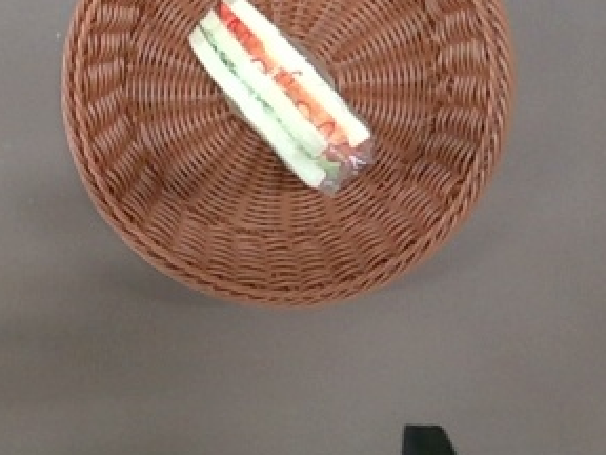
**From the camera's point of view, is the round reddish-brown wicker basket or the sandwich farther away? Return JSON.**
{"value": "round reddish-brown wicker basket"}

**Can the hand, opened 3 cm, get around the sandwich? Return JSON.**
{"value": false}

